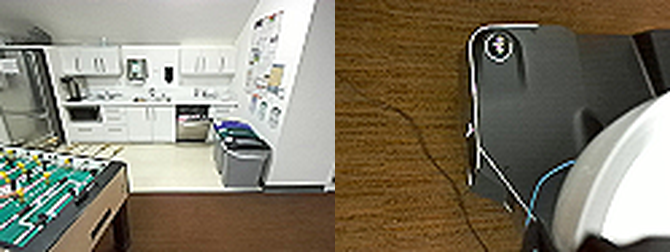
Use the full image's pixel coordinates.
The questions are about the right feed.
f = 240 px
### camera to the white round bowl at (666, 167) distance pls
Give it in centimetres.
about 14.1 cm

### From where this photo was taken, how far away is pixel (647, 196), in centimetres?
about 14.3 cm

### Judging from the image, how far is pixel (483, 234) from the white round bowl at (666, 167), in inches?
about 27.6 in

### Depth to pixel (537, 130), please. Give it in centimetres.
about 44.0 cm

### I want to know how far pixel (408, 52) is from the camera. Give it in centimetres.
about 71.5 cm

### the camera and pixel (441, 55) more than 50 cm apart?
yes

